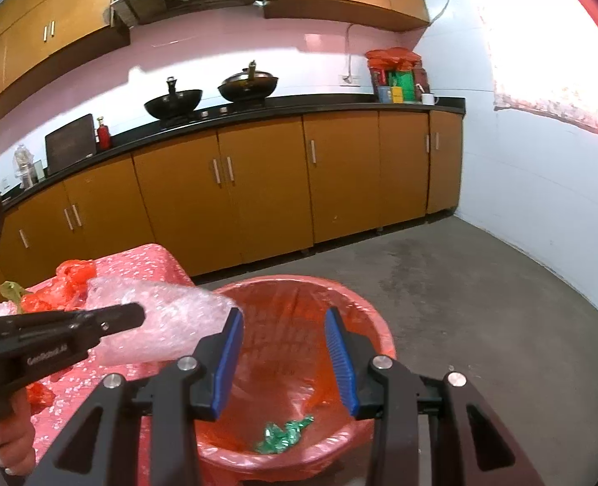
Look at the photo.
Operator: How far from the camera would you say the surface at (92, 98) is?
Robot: 103.3 cm
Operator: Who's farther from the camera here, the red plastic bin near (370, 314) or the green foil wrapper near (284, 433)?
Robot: The green foil wrapper
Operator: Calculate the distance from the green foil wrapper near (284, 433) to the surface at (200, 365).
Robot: 39.6 cm
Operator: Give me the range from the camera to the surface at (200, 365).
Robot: 7.3 cm
